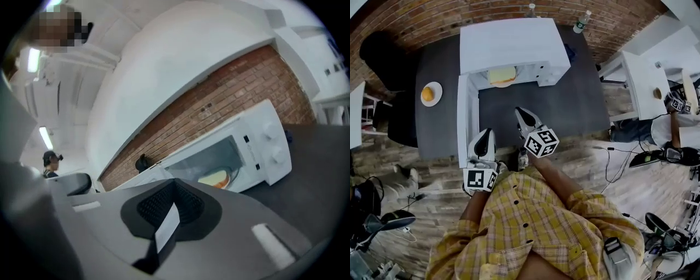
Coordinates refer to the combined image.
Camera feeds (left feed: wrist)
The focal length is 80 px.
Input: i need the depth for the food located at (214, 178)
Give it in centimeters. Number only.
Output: 30.0
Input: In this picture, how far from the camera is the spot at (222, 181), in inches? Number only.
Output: 9.8
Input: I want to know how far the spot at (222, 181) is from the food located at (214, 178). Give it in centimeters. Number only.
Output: 5.4
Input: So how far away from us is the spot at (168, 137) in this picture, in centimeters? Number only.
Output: 87.6
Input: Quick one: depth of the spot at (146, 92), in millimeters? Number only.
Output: 772
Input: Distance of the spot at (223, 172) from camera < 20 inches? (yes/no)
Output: Yes.
